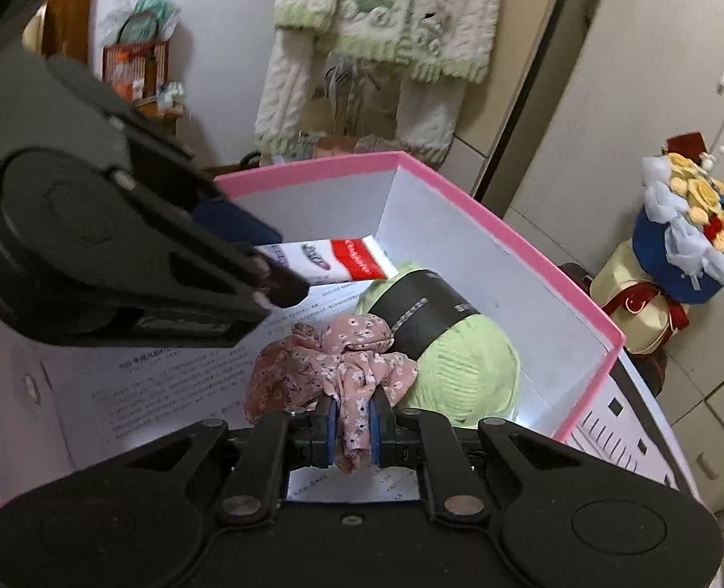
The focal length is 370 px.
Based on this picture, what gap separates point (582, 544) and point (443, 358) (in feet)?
0.502

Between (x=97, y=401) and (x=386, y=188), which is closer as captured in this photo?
(x=97, y=401)

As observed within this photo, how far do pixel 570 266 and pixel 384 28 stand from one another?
0.677 meters

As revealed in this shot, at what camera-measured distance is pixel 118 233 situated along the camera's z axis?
71 mm

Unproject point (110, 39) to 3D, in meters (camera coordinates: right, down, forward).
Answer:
(-0.784, -0.823, 0.789)

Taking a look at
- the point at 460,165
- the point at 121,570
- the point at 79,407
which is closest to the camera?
the point at 121,570

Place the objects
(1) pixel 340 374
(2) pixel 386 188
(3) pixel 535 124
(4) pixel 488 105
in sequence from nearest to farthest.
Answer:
1. (1) pixel 340 374
2. (2) pixel 386 188
3. (3) pixel 535 124
4. (4) pixel 488 105

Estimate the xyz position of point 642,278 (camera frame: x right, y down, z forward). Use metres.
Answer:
(0.480, -0.032, 0.517)

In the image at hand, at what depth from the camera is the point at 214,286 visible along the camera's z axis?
96 mm

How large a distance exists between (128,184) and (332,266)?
0.399ft

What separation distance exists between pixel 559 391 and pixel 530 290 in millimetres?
69

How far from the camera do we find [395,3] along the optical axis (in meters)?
0.662

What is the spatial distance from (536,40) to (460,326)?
38.48 inches

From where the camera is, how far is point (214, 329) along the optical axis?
0.098 meters

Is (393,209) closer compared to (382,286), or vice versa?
(382,286)

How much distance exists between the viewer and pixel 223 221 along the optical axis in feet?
0.530

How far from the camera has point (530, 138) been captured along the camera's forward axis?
0.850 m

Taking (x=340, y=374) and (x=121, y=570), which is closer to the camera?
(x=121, y=570)

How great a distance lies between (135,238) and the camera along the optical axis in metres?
0.075

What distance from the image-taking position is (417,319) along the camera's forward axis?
8.14 inches

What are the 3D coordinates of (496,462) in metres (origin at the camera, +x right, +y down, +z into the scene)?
(0.030, 0.037, 0.074)

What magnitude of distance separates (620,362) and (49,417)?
0.500 m

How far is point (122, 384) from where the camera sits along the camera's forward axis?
20.0cm
